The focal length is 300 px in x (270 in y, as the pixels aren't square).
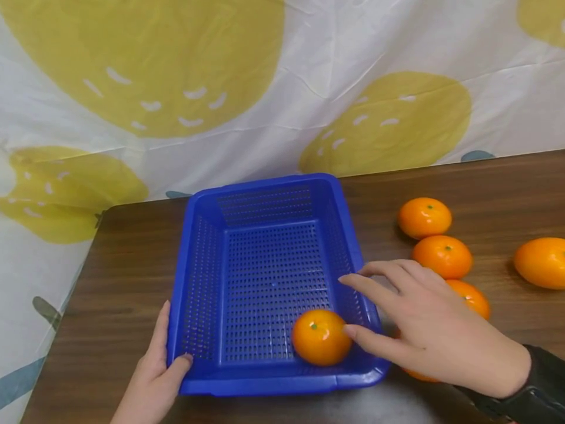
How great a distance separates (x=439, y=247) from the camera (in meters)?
0.460

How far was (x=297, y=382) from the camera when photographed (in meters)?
0.338

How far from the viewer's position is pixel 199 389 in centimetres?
34.0

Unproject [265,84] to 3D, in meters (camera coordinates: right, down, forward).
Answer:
(-0.026, -0.208, 0.447)

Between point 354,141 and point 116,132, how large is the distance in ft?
1.350

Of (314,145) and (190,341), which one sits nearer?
(190,341)

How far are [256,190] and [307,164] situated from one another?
132mm

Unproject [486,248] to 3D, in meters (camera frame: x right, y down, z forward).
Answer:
(0.329, 0.066, 0.526)

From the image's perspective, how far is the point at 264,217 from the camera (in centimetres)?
58.6

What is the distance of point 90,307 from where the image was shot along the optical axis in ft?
1.744

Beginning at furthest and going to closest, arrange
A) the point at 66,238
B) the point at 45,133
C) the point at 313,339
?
the point at 66,238, the point at 45,133, the point at 313,339

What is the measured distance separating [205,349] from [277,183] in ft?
1.030

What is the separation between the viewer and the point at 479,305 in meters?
0.404

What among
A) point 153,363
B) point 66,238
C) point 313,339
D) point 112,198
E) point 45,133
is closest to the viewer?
point 153,363

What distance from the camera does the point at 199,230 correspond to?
513 mm

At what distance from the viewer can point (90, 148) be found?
48.6cm

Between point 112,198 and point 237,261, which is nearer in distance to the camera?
point 237,261

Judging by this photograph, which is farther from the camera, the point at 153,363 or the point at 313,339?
the point at 313,339

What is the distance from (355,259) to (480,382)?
0.633 feet

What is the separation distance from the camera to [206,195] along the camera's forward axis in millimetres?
540

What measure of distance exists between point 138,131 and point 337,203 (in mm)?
339

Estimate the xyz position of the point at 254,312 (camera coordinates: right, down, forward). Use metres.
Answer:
(-0.046, 0.183, 0.498)

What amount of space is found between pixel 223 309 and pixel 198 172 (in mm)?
299
